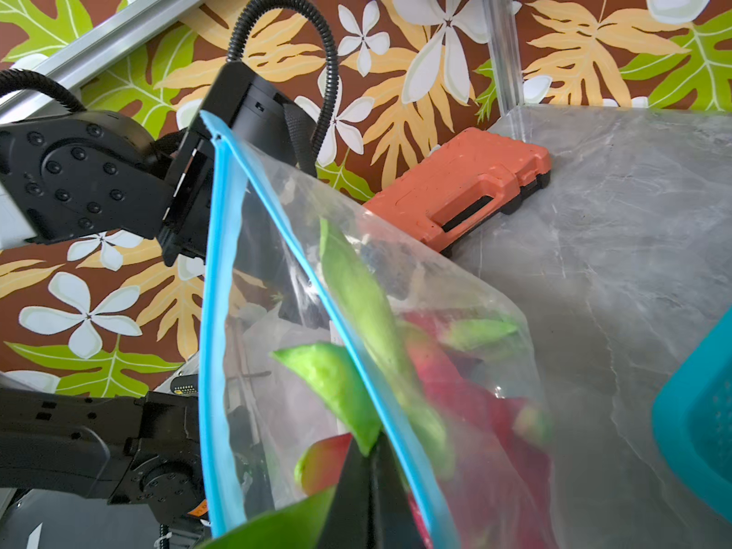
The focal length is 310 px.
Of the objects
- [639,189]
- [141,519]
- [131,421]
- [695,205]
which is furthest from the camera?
[141,519]

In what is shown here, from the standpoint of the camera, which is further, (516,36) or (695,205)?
(516,36)

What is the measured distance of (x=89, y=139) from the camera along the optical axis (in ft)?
0.558

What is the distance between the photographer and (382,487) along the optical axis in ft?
0.227

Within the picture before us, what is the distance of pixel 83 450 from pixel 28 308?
0.361 meters

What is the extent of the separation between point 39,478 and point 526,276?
0.490m

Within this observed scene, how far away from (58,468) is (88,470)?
19mm

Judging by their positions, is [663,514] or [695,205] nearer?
[663,514]

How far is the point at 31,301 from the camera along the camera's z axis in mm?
453

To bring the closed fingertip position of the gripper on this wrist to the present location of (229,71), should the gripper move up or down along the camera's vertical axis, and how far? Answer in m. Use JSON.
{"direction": "up", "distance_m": 0.173}

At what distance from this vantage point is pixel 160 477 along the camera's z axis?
0.263 metres

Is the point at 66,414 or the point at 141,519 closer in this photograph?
the point at 66,414

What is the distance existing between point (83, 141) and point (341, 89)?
0.440 m

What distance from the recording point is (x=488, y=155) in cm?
47.4

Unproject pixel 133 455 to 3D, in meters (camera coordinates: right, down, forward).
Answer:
(-0.195, 0.141, 0.257)

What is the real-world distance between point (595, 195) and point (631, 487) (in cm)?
32.0

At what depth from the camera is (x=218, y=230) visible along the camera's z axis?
0.124 metres

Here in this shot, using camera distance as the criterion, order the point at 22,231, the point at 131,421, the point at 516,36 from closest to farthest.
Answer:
the point at 22,231 → the point at 131,421 → the point at 516,36

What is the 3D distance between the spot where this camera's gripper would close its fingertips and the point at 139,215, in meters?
0.189

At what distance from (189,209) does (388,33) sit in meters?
0.492

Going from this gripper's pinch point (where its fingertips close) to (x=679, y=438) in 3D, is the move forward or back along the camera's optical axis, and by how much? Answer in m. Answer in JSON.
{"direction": "forward", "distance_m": 0.060}

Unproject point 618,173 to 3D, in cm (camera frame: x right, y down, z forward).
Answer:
(33.7, -12.5, 40.9)

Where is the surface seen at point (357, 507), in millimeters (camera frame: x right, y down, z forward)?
(-2, 46, 65)

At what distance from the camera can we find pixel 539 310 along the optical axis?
1.123 feet

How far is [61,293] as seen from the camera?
466mm

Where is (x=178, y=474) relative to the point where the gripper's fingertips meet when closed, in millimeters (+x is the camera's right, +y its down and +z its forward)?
(-165, 112, 173)

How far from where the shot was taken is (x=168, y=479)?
0.874 feet
